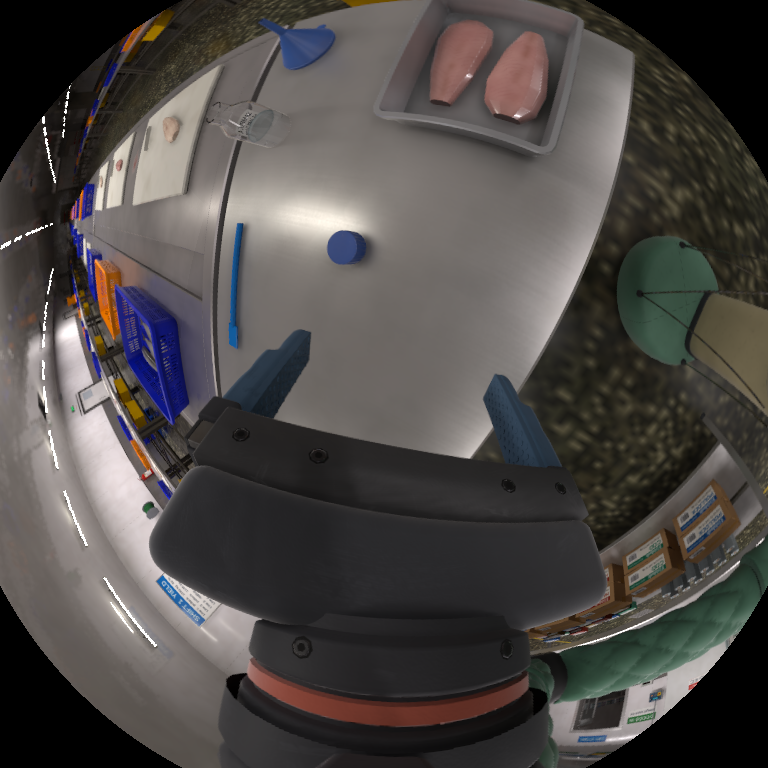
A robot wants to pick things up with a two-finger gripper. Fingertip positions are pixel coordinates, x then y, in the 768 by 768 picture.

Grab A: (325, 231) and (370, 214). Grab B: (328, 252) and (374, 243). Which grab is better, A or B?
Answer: B

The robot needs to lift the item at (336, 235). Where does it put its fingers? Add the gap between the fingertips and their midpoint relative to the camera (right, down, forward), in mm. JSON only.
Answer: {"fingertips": [[348, 271], [352, 224]], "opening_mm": 68, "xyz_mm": [-46, -185, 322]}

